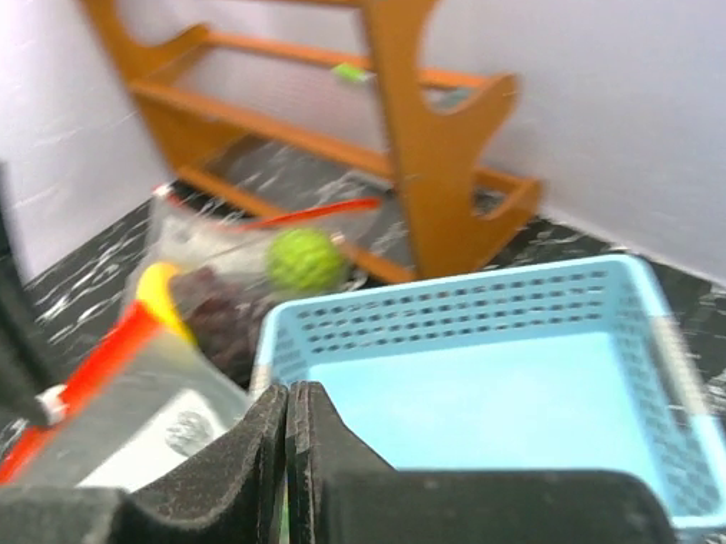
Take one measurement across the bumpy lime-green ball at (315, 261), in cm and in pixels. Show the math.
True size ≈ 7.7 cm
Edge pixels: (268, 261), (345, 261)
Apparent size = 345 − 268 = 77 px
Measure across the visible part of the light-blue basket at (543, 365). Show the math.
True size ≈ 30.2 cm
Edge pixels: (304, 300), (717, 422)
Apparent size = √((717 − 304)² + (422 − 300)²) = 431 px
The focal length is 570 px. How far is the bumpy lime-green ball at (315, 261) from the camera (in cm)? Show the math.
Depth = focal length × true size ÷ apparent size = 570 × 7.7 ÷ 77 = 57.0 cm
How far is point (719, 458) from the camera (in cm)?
31.1
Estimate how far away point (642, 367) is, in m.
0.407
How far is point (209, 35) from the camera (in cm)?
76.1
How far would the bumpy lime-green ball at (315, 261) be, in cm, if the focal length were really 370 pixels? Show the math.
Depth = focal length × true size ÷ apparent size = 370 × 7.7 ÷ 77 = 37.0 cm
